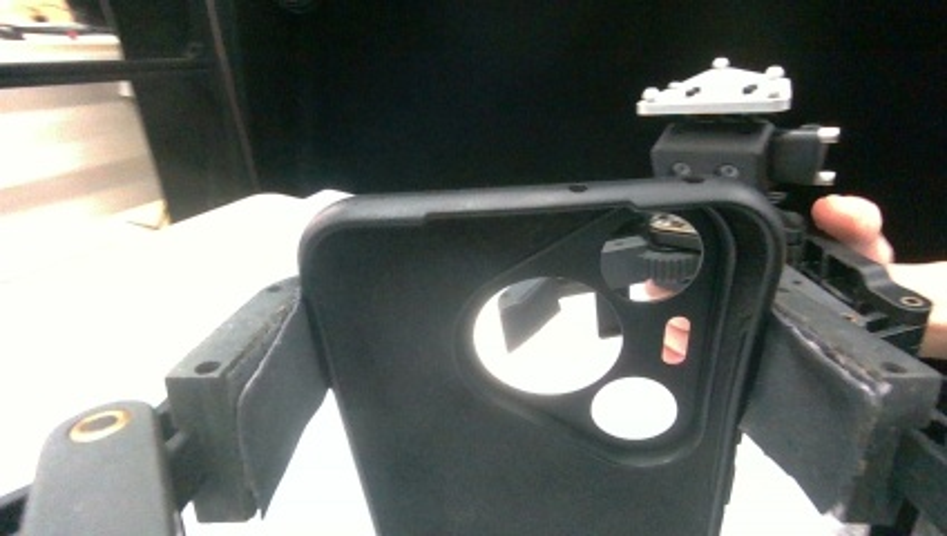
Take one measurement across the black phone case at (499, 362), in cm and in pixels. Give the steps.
Real size ≈ 7.2 cm
Edges: (326, 369), (752, 354)
Size in the image = sqrt((752 - 326)^2 + (369 - 354)^2) = 426 px
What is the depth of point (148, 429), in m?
0.060
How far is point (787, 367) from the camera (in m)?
0.073
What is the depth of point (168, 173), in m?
1.268
